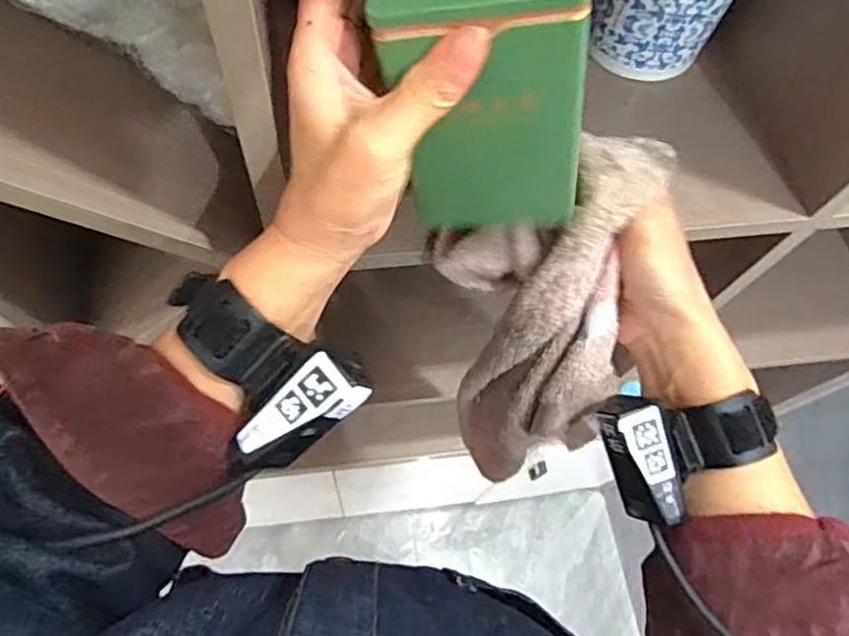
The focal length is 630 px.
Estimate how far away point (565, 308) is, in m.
0.373
